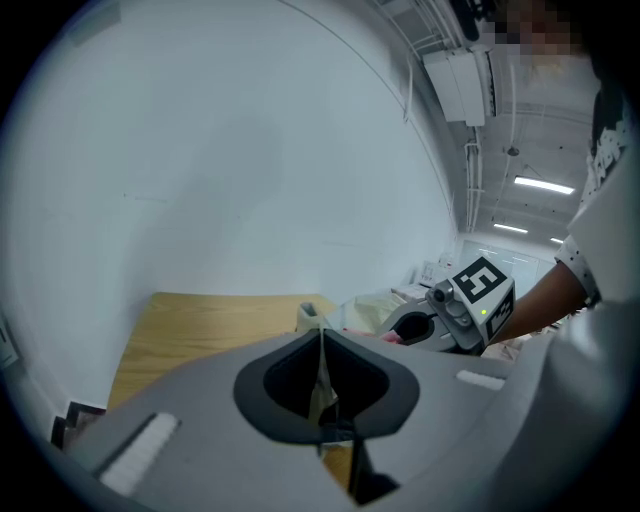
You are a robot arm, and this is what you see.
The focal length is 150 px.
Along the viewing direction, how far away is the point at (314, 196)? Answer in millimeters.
Close to 550 mm.
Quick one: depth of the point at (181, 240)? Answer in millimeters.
Estimated at 319 mm.
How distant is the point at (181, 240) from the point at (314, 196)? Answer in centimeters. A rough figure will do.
Estimated: 46 cm.
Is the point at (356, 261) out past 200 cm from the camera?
Nope.
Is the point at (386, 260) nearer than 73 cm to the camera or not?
Nope.
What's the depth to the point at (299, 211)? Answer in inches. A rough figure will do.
It's 21 in away.
